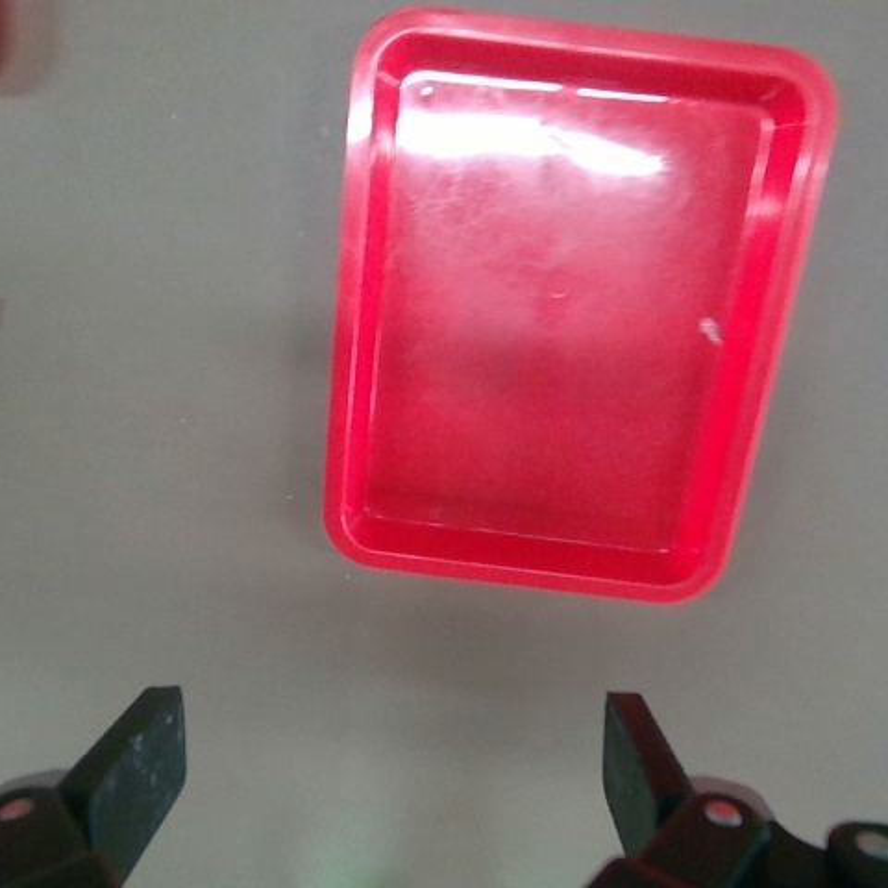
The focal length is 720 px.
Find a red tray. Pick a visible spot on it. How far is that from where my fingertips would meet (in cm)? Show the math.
Where the fingertips would meet: at (401, 707), depth ~ 16.4 cm
Red tray: at (581, 202), depth ~ 43.0 cm
Forward = object depth - fingertip depth = 43.0 - 16.4 = 26.6 cm
Right of the fingertips ~ 9.1 cm
Down from the fingertips ~ -20.7 cm
Straight-line distance = sqrt(forward**2 + right**2 + down**2) = sqrt(26.6**2 + 9.1**2 + (-20.7)**2) = 34.9 cm
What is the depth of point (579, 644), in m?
0.522
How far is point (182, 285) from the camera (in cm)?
46.0
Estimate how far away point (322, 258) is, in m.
0.450
